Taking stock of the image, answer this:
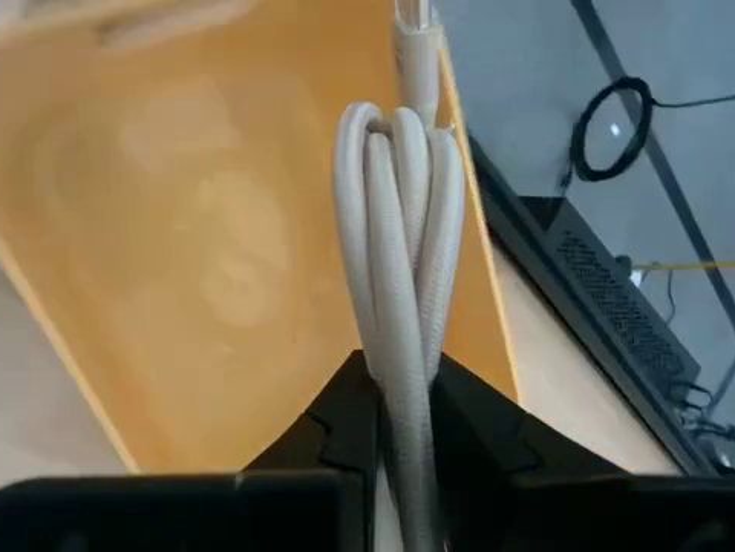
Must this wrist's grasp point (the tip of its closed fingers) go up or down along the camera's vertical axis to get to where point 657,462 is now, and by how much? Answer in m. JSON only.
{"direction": "down", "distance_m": 0.142}

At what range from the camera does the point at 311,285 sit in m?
0.227

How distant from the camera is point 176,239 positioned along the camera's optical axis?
0.196 m

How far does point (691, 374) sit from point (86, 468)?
1.140 m

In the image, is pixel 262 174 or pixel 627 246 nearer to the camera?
pixel 262 174

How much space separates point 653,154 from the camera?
174.6cm

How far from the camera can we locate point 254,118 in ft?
0.665

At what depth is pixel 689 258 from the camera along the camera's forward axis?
1.989 metres

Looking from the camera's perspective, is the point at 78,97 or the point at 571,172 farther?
the point at 571,172

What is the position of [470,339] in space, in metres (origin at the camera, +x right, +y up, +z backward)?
(0.047, -0.029, -0.227)

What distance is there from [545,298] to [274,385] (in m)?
0.181

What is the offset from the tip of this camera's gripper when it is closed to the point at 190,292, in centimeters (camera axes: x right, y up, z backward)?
(-7.9, 1.3, -9.3)

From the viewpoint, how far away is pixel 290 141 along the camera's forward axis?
21.1cm

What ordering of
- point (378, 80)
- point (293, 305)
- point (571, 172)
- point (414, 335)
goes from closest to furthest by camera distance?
point (414, 335)
point (378, 80)
point (293, 305)
point (571, 172)

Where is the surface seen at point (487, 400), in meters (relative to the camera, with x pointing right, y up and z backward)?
(0.019, -0.020, -0.080)

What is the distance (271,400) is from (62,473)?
0.089m

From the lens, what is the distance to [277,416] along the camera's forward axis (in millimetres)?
230

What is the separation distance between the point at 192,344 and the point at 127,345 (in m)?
0.025

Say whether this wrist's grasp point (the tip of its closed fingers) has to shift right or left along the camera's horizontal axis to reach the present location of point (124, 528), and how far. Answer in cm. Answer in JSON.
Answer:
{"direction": "left", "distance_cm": 2.4}

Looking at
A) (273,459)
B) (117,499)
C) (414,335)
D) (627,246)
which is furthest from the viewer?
(627,246)

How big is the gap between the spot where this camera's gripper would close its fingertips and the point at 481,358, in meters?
0.122

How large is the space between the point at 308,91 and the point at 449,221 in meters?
0.142

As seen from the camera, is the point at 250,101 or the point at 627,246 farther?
the point at 627,246

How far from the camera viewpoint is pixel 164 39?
17.4cm

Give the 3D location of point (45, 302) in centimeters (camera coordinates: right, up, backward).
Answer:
(-12.0, -1.0, -17.8)

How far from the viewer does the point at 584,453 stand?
0.064 meters

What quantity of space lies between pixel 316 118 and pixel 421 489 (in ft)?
0.553
